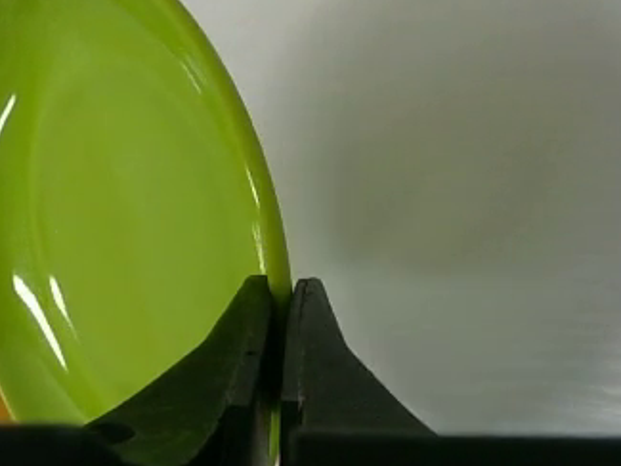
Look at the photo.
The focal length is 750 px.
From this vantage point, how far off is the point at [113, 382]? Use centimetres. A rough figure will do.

Around 20 cm.

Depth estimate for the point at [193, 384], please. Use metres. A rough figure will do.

Around 0.09 m.

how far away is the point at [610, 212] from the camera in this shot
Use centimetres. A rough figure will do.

Around 20 cm.

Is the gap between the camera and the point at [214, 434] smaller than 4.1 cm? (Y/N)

N.

